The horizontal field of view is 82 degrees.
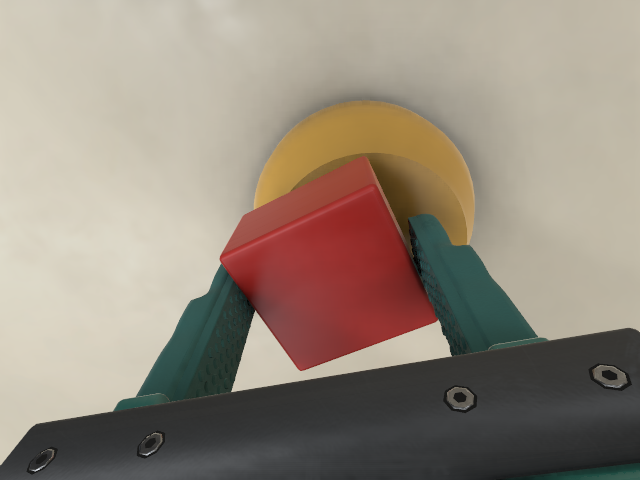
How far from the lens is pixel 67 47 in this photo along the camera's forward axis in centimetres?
18.8

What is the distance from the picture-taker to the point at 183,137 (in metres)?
0.206

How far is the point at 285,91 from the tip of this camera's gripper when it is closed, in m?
0.096

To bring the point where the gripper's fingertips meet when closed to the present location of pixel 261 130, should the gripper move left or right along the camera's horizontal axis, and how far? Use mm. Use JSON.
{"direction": "left", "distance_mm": 36}

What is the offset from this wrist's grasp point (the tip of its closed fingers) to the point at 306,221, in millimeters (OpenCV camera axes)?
(-9, -13, -32)

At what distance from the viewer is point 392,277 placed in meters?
0.128

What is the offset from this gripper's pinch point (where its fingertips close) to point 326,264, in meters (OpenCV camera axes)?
(-0.002, 0.002, -0.026)

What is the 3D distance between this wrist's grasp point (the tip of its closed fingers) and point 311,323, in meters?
0.030

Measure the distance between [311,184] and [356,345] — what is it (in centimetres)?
6.6

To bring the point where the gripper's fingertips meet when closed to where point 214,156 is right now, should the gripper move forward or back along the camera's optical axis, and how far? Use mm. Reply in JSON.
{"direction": "forward", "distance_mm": 58}

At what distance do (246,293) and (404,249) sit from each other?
0.058 m

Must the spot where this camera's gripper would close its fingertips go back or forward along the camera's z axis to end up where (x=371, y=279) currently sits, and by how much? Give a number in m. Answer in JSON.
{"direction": "back", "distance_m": 0.023}

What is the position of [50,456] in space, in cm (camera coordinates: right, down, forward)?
(-4.7, 3.8, 6.4)

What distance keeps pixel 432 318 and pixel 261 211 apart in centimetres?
7.9

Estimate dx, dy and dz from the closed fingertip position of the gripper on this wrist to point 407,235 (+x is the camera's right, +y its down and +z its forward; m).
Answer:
(0.035, -0.009, 0.014)

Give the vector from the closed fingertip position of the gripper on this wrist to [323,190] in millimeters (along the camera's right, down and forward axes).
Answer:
(-3, -24, -19)

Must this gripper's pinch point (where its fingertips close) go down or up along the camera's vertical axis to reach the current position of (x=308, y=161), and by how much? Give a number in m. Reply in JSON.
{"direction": "up", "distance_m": 0.041}

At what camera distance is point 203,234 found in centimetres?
23.2

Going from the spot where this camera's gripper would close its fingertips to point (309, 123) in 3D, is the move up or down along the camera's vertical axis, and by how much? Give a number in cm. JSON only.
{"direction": "up", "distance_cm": 6.3}

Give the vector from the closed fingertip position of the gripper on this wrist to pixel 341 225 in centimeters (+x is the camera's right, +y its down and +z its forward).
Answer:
(0.3, -1.1, -3.2)
